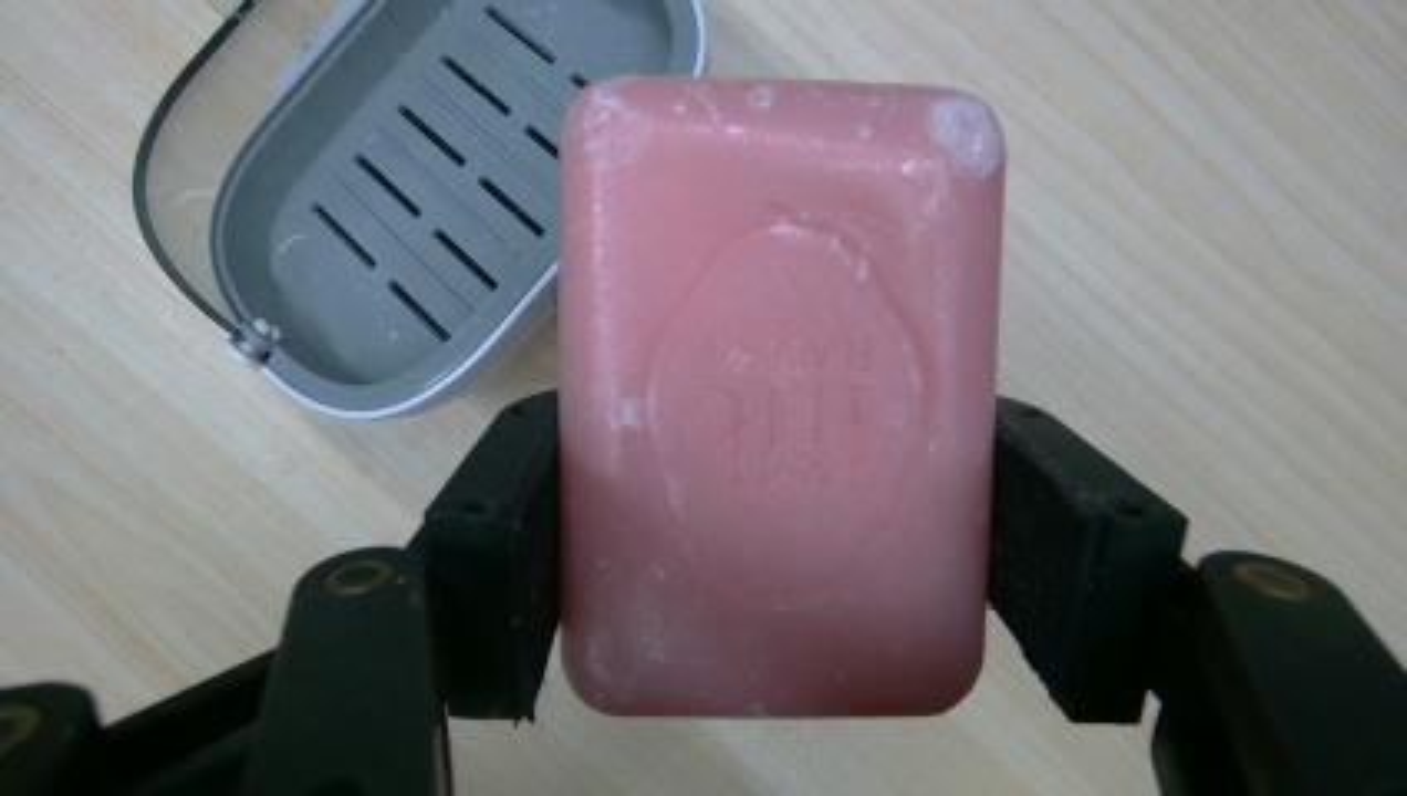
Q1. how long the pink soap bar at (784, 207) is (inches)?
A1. 2.8 in.

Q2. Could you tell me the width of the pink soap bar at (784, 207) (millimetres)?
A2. 49 mm.

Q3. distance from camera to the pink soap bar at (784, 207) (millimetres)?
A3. 78 mm.

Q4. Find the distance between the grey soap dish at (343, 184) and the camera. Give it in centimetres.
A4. 17.7 cm.

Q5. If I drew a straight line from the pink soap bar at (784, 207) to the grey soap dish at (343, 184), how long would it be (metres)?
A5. 0.142 m.

